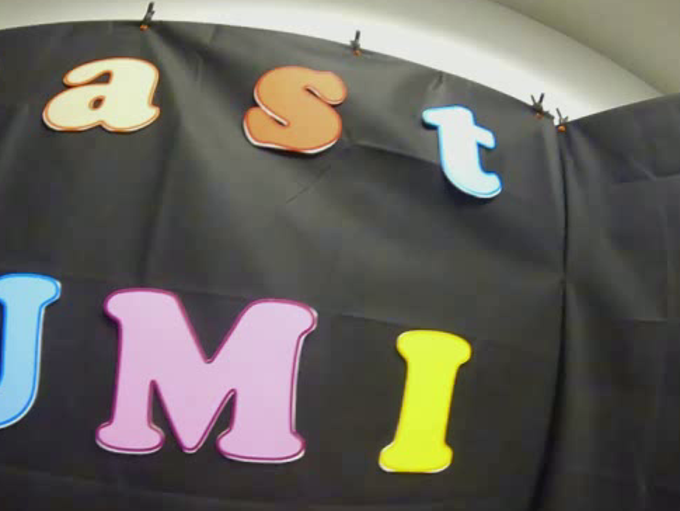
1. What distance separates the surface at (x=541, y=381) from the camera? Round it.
The estimated depth of the surface at (x=541, y=381) from the camera is 37 in.
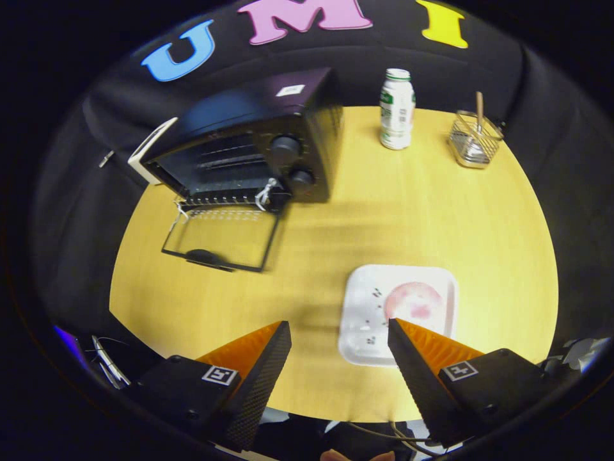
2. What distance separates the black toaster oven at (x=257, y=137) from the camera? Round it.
The estimated depth of the black toaster oven at (x=257, y=137) from the camera is 9 in.
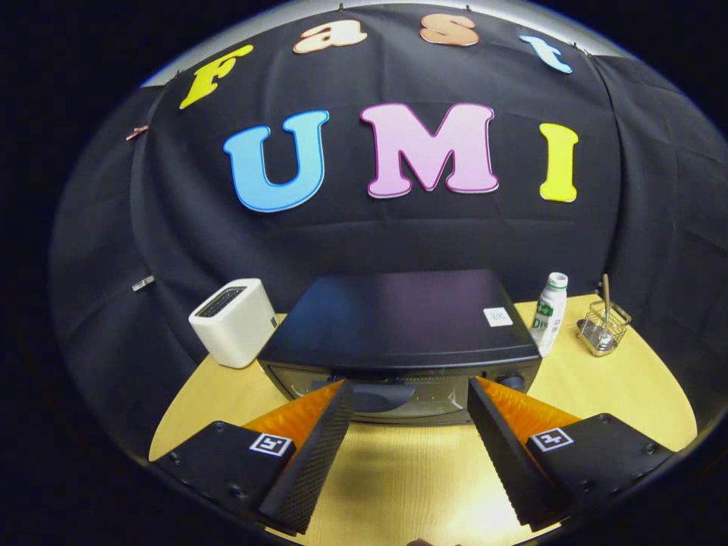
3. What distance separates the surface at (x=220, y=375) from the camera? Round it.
The estimated depth of the surface at (x=220, y=375) from the camera is 18 in.
